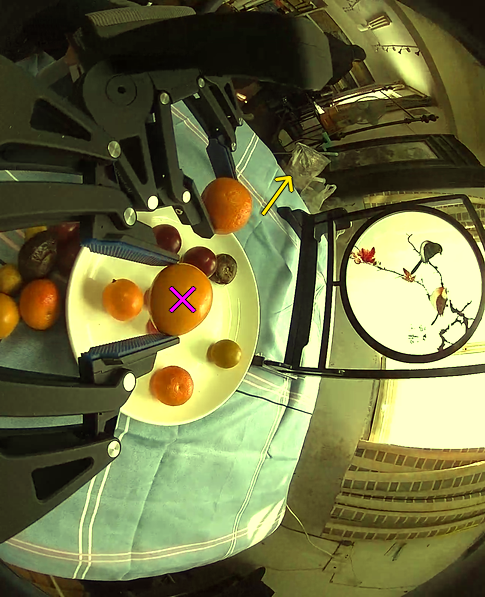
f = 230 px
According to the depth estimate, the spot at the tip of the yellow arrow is 44.0 inches from the camera.
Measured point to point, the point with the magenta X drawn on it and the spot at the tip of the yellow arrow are 49.8 inches apart.
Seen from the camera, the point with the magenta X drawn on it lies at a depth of 4.4 inches.
